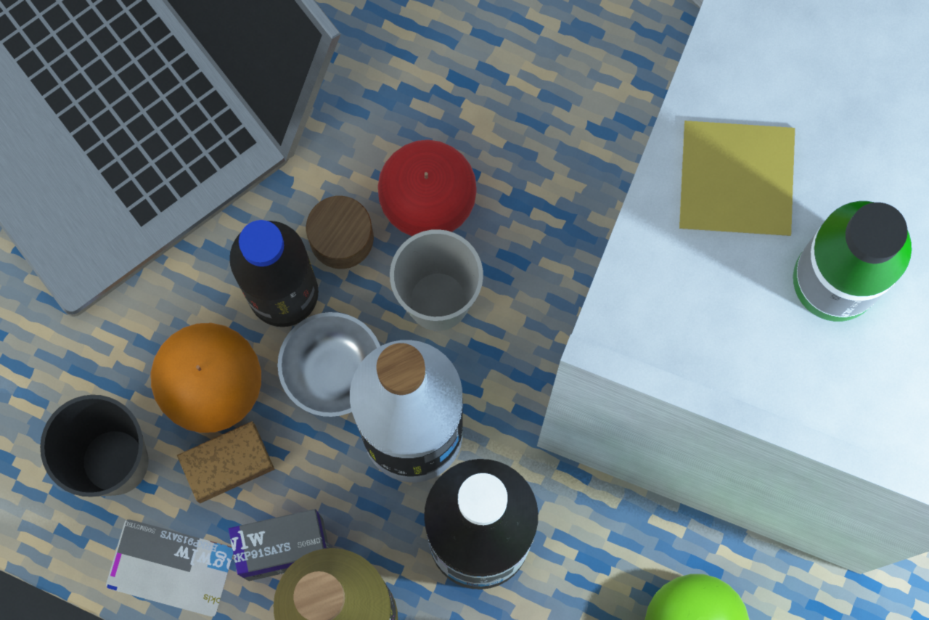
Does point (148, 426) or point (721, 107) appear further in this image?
point (148, 426)

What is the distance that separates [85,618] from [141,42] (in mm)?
782

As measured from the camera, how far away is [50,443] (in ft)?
4.710

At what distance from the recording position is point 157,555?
150.2 cm

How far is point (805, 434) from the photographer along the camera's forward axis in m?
1.134

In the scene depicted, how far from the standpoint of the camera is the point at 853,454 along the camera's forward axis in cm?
113.2

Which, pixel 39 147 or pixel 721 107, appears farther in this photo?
pixel 39 147

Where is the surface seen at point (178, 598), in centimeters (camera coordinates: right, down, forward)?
(-21.4, 21.7, 149.6)

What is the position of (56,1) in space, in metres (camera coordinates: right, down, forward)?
(-0.323, -0.244, 1.576)

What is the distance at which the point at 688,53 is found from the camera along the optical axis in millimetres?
1179

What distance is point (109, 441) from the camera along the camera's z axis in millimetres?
1516

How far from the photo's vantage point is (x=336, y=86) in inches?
62.01

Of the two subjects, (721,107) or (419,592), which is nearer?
(721,107)

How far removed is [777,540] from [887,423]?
38.0cm

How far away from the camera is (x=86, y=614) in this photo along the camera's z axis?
6.945 feet

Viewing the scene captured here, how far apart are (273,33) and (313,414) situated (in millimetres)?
293

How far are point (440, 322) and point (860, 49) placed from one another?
411 mm
